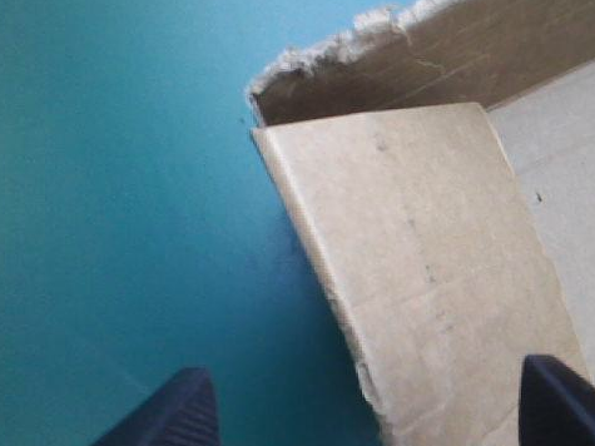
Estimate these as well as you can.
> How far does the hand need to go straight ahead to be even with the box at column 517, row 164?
Around 126 millimetres to go.
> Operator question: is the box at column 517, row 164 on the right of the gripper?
yes
